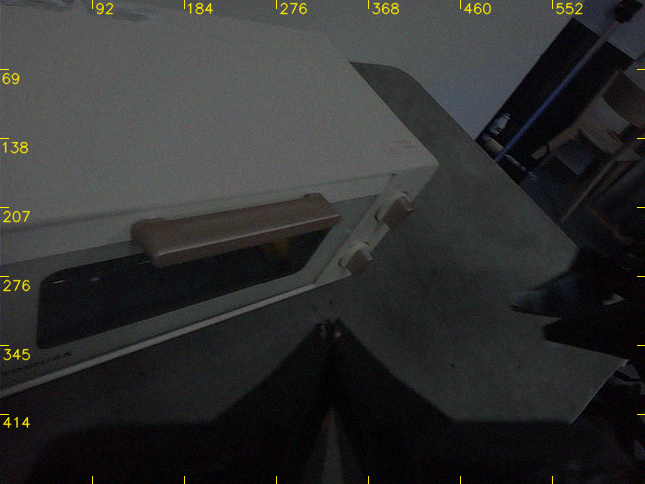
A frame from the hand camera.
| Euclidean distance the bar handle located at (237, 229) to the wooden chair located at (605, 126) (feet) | 9.9 |
